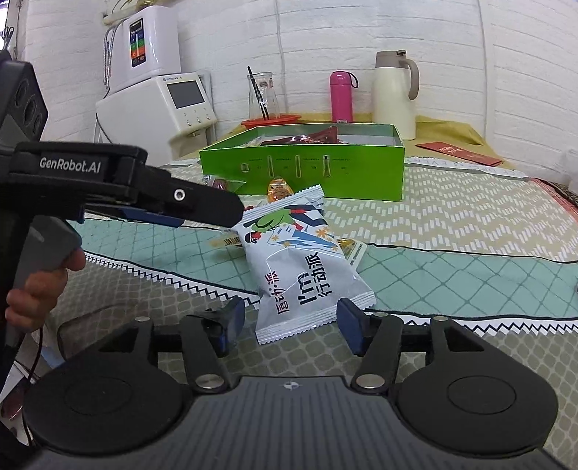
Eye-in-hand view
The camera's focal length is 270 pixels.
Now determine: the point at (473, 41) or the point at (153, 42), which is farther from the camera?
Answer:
The point at (153, 42), it's more distant.
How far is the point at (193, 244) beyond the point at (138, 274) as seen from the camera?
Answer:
1.6 inches.
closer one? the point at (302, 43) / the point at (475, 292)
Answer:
Looks like the point at (475, 292).
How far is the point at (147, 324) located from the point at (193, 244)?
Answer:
I'd say 8.2 inches.
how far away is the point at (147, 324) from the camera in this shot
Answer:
3.1 inches from the camera.
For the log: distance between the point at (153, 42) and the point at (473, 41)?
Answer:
Close to 41.0 inches.
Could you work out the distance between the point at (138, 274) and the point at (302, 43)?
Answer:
Around 33.7 inches, point to point.
